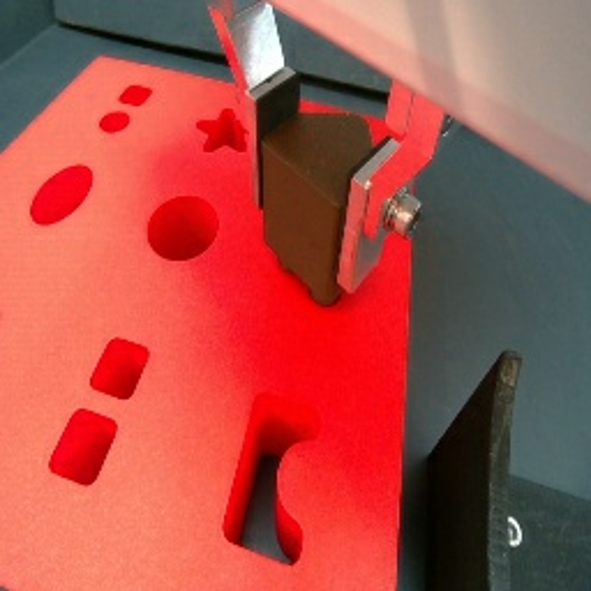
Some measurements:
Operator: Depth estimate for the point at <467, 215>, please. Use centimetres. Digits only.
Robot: 27
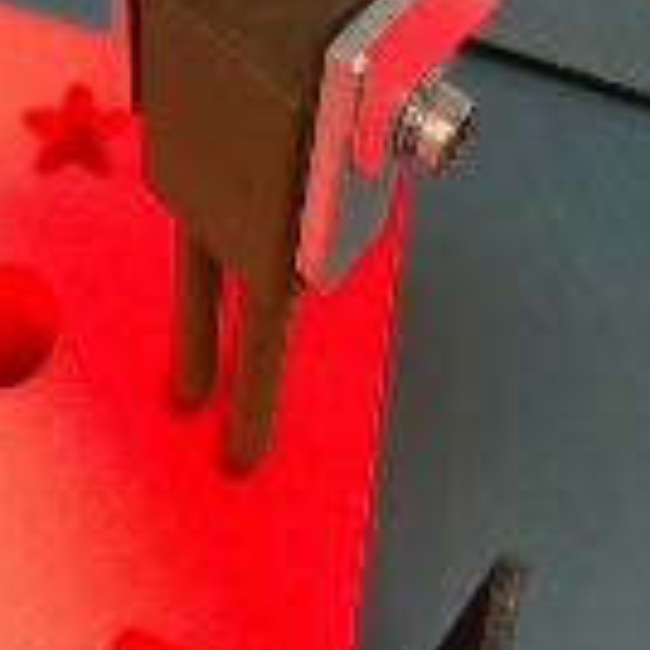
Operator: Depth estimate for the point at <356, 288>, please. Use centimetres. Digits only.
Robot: 25
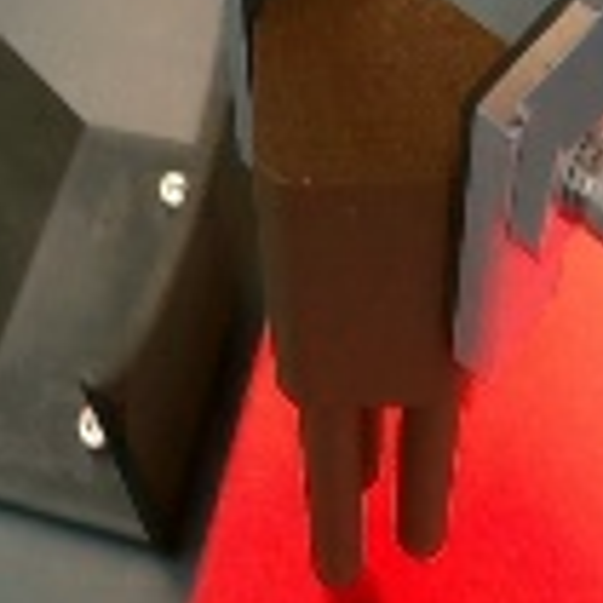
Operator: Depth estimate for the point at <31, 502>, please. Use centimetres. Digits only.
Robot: 28
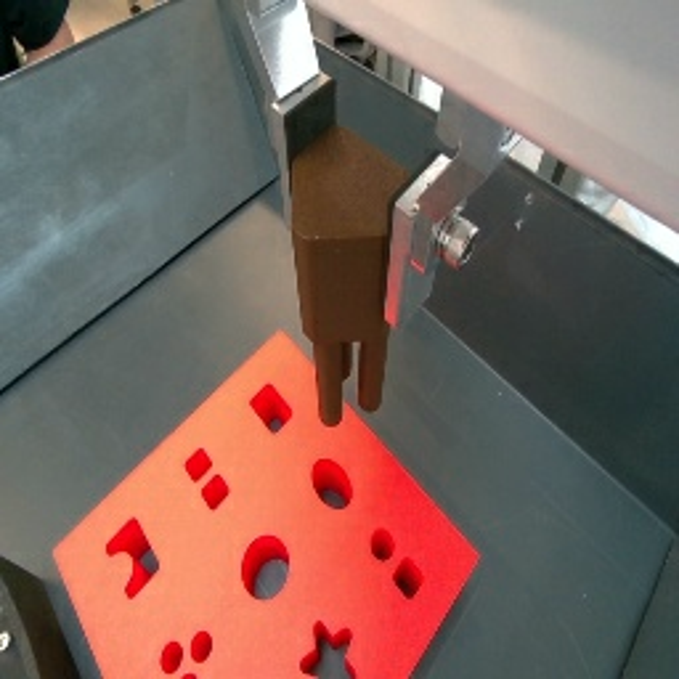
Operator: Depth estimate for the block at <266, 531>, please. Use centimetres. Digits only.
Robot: 32
